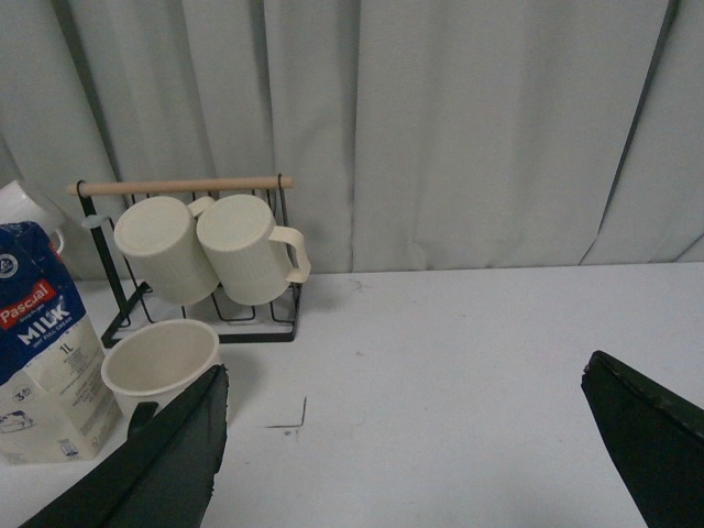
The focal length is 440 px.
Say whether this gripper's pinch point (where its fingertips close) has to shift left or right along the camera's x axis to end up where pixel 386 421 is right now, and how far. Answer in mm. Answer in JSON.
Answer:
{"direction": "right", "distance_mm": 24}

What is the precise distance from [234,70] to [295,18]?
3.20 inches

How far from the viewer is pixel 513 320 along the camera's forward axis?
534 mm

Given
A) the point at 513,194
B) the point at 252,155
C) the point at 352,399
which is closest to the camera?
the point at 352,399

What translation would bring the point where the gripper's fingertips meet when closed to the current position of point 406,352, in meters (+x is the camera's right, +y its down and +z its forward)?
(0.052, 0.070, 0.389)

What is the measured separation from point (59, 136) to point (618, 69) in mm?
626

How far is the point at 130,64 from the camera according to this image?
1.453 feet

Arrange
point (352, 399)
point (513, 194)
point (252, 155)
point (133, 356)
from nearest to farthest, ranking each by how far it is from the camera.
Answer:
point (133, 356) < point (352, 399) < point (252, 155) < point (513, 194)

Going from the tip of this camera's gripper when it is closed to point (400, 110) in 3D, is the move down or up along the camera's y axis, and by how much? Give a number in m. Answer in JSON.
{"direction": "up", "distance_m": 0.196}

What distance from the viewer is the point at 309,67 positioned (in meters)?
0.455

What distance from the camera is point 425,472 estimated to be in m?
0.362

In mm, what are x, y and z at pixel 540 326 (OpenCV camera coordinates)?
(226, 68, 524)

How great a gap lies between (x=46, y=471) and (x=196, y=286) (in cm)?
20.5

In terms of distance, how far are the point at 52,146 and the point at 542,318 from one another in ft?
2.025

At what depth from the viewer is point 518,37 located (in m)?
0.447

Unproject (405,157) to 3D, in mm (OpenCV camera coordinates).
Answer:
(62, -131, 514)

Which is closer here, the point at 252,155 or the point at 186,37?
the point at 186,37

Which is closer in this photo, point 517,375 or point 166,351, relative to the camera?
point 166,351

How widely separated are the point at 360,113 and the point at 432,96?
81mm

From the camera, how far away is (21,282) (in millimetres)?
311

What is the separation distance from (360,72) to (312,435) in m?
0.360

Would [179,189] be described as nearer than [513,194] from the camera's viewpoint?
Yes

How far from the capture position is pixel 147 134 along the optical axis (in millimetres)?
486

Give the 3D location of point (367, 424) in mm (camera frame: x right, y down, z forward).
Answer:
(14, 143, 405)

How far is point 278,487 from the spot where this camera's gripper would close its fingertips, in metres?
0.304

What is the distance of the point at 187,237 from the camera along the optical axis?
1.373 ft

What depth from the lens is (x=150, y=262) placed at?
1.365ft
